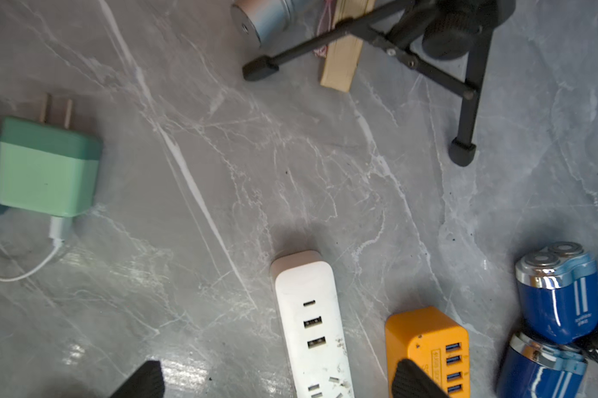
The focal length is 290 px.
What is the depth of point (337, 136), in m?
0.21
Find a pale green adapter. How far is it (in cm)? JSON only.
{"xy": [47, 167], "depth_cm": 15.8}
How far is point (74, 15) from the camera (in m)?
0.17
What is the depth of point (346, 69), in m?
0.20
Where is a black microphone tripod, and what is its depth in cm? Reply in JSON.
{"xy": [436, 46], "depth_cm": 13.6}
